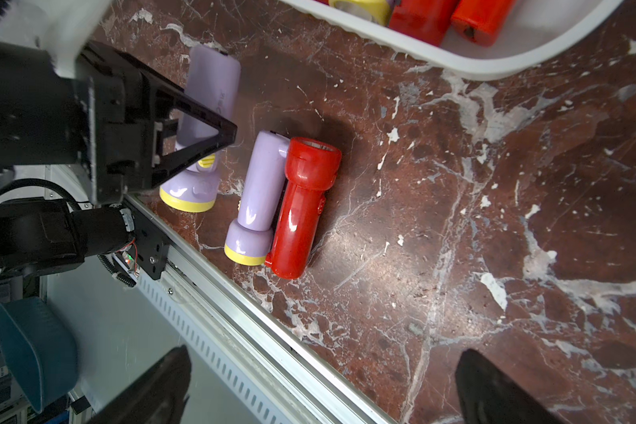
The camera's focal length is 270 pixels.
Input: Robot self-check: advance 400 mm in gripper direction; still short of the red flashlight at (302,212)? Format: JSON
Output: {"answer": false}
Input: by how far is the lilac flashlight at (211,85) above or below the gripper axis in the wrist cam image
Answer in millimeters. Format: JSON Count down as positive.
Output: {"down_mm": -73}
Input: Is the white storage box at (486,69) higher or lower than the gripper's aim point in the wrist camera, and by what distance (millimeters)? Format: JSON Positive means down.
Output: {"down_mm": -84}
